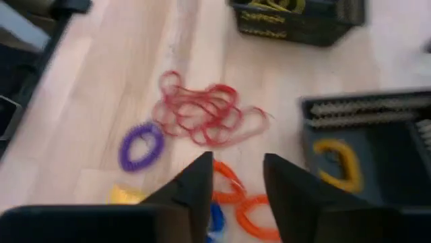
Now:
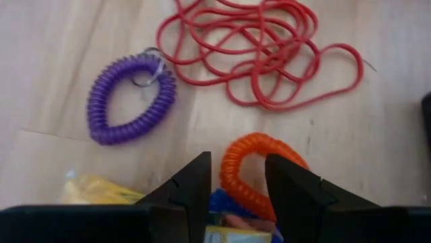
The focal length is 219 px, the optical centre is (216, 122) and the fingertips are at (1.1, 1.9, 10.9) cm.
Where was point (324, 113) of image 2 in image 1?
[247, 145]
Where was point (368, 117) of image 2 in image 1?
[271, 144]
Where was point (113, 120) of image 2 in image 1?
[131, 158]
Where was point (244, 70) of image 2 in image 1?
[200, 126]
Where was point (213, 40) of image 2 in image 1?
[183, 111]
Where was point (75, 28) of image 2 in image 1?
[108, 112]
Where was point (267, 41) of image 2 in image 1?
[212, 109]
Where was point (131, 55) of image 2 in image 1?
[140, 124]
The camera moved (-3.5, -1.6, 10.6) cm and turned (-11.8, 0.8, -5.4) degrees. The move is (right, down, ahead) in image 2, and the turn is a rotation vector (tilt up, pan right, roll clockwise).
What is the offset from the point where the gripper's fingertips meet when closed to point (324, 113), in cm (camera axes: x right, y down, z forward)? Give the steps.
In image 1: (247, 145)
Lens distortion: small
Without the rotation = (247, 145) rotated by (11.8, -0.8, 5.4) degrees = (244, 102)
Disparity in x = 244 - 324 = -80 px
Pixels from centre = 244 - 216 = 28 px
Depth = (focal length × move right - pixels from centre × move ahead) / disparity = (219 × (-3.5) - 28 × 10.6) / (-80) = (-766.5 - 296.8) / (-80) = -1063.3 / (-80) = 13.3 cm
Right of the camera = (x - centre x) × depth / focal length = (324 - 216) × 13.3 / 219 = 6.6 cm
Down from the camera = (y - centre y) × depth / focal length = (113 - 122) × 13.3 / 219 = -0.5 cm
Offset = (right, down, depth) - fingertips = (6.6, -0.5, 13.3) - (1.1, 1.9, 10.9) = (5.5, -2.4, 2.4) cm
Between the fingers? no
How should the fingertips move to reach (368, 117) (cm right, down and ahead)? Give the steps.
In image 1: (271, 144)
Lens distortion: small
Without the rotation = (271, 144) rotated by (11.8, -0.8, 5.4) degrees = (267, 104)
Disparity in x = 267 - 368 = -101 px
Pixels from centre = 267 - 216 = 51 px
Depth = (focal length × move right - pixels from centre × move ahead) / disparity = (219 × (-3.5) - 51 × 10.6) / (-101) = (-766.5 - 540.6) / (-101) = -1307.1 / (-101) = 12.9 cm
Right of the camera = (x - centre x) × depth / focal length = (368 - 216) × 12.9 / 219 = 9.0 cm
Down from the camera = (y - centre y) × depth / focal length = (117 - 122) × 12.9 / 219 = -0.3 cm
Offset = (right, down, depth) - fingertips = (9.0, -0.3, 12.9) - (1.1, 1.9, 10.9) = (7.9, -2.2, 2.0) cm
Between the fingers? no
